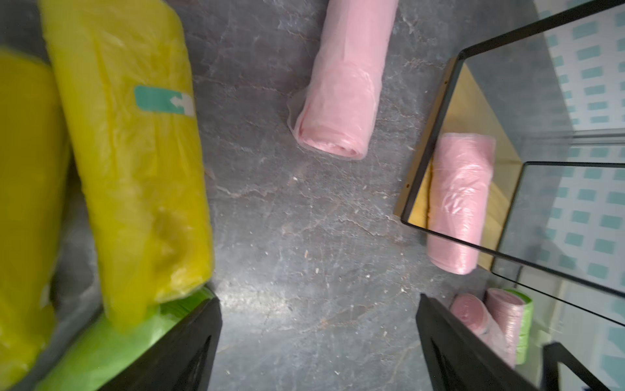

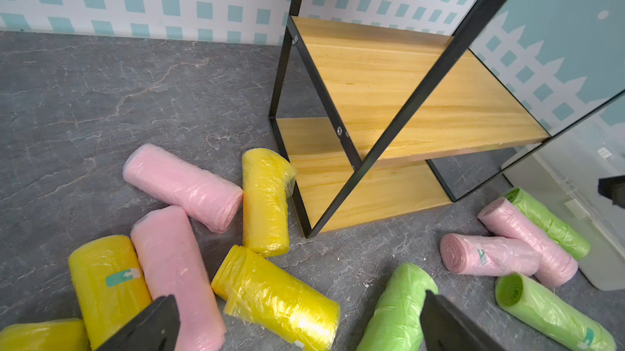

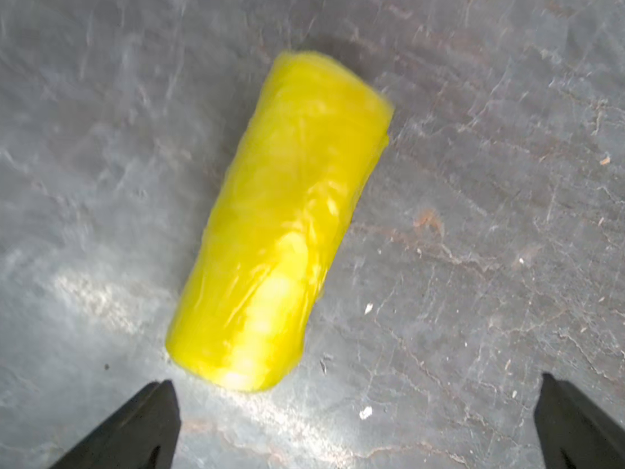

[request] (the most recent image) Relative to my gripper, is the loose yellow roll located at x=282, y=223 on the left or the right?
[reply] left
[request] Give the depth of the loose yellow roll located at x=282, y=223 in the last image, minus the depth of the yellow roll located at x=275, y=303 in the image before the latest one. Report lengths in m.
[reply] -0.10 m
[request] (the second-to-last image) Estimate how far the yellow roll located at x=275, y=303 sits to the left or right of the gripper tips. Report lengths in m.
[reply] left: 0.02 m
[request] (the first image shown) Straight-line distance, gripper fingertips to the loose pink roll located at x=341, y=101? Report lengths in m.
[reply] 0.12 m
